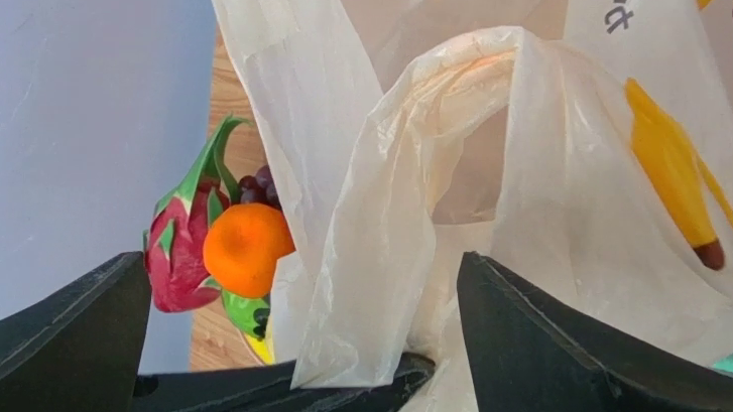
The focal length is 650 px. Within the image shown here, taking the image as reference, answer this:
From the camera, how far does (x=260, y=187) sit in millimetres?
550

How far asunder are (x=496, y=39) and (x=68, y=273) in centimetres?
66.3

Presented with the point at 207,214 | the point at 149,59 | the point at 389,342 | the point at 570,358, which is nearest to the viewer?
the point at 570,358

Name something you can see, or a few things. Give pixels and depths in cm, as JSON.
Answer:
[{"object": "dragon fruit", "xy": [182, 247], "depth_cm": 55.9}]

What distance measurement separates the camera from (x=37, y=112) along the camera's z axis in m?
0.644

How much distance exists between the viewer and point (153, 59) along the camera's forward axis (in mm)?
725

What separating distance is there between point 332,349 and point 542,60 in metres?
0.090

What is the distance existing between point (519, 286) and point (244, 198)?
1.490 feet

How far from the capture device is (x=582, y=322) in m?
0.102

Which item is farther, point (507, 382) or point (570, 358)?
point (507, 382)

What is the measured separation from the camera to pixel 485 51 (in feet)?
0.515

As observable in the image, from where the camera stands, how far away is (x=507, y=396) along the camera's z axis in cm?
11.4

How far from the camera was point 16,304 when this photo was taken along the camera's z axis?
2.180 ft

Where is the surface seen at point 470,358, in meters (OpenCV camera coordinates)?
(0.021, 0.032, 0.139)

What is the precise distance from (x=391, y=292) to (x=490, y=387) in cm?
5.2

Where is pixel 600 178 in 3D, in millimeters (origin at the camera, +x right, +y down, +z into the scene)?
(55, -7, 160)

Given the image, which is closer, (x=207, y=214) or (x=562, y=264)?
(x=562, y=264)

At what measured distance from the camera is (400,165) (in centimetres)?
16.2
